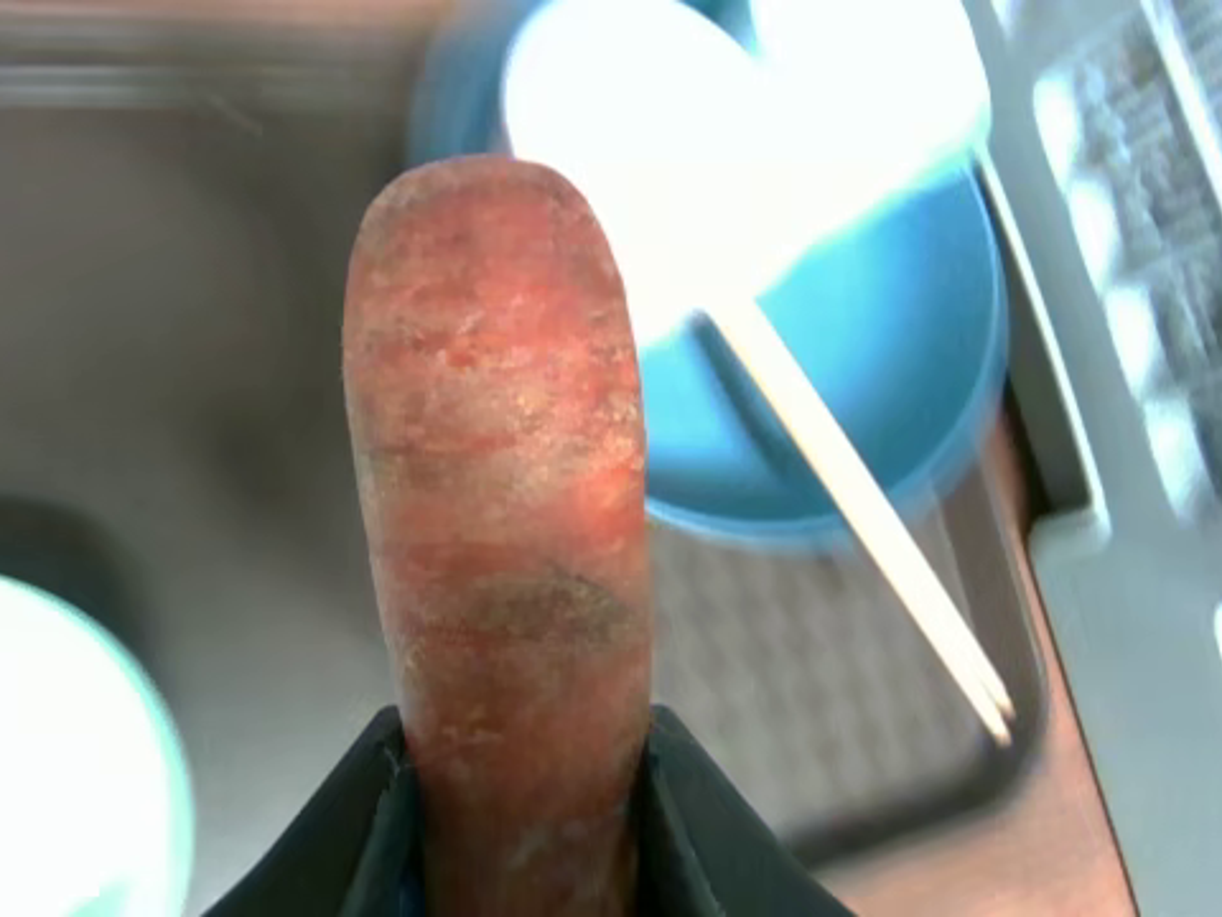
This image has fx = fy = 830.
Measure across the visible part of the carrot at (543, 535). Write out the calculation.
True size ≈ 2.6 cm
Edge pixels: (370, 550), (641, 527)
Size in the image = √((641 − 370)² + (550 − 527)²) = 272 px
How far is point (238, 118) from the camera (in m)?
0.27
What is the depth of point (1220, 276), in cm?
25.5
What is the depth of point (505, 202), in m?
0.07
